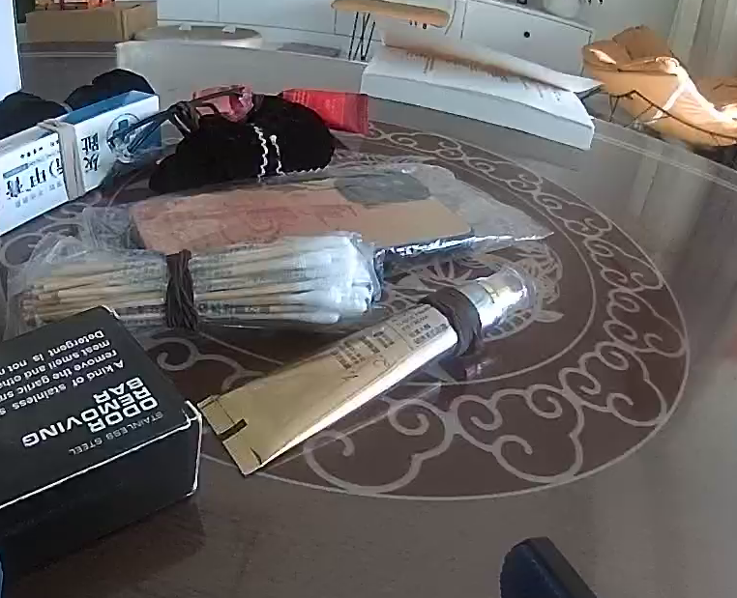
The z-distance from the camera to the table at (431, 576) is 6.2in.
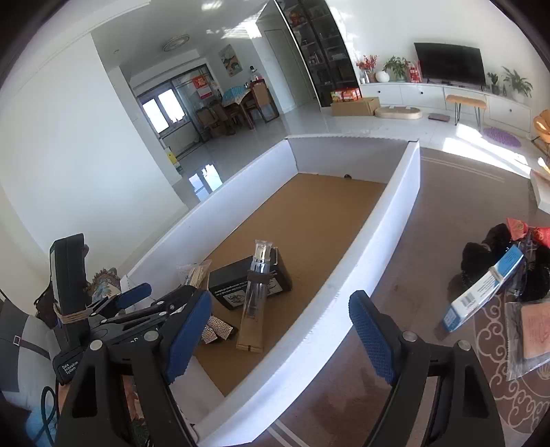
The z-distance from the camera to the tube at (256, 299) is 9.5in.
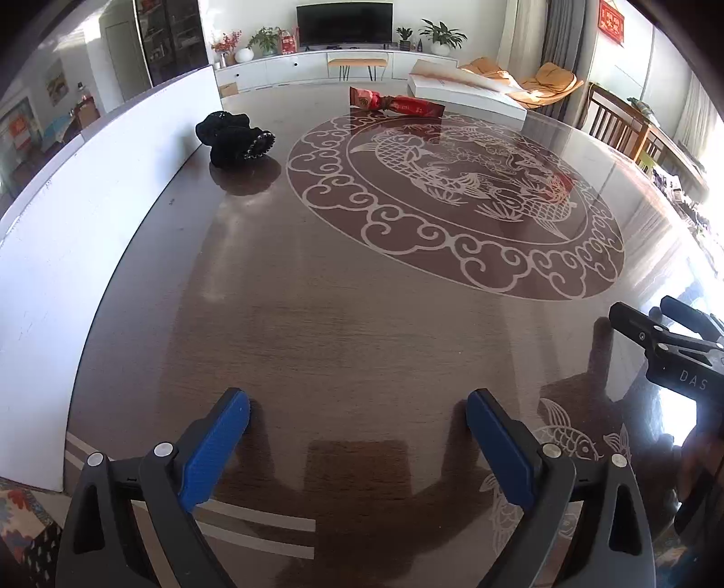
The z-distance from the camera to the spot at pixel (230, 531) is 3.4in.
